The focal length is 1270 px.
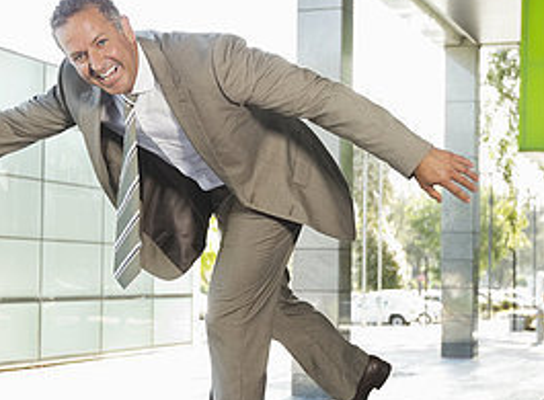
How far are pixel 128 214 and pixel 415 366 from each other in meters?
21.3

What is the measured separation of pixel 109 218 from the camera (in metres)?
26.8

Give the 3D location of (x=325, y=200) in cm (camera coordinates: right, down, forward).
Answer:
(20, 0, 481)

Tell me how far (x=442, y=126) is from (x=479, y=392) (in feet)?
33.8

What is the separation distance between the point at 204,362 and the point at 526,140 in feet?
35.5

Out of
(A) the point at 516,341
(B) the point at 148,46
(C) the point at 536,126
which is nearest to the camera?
(B) the point at 148,46

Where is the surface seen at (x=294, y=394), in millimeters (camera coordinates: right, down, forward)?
(319, 2722, 17775)

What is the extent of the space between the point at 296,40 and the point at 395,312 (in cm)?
3917

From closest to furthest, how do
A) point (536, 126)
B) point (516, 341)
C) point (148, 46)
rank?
point (148, 46), point (536, 126), point (516, 341)

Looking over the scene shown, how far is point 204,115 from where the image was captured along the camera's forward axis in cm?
450

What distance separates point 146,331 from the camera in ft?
93.8

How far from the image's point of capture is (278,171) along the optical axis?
185 inches

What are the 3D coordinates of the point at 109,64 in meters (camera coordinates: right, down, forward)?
(-0.56, -0.47, 4.40)

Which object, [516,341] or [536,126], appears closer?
[536,126]

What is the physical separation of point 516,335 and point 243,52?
120 feet

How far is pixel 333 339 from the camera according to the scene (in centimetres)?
528

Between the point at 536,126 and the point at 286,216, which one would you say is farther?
the point at 536,126

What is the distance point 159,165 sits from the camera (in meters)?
4.87

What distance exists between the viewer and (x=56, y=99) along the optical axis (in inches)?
197

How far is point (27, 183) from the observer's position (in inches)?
942

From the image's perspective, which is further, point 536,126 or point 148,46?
point 536,126

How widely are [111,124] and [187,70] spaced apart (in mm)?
503

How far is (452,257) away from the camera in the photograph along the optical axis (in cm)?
2790
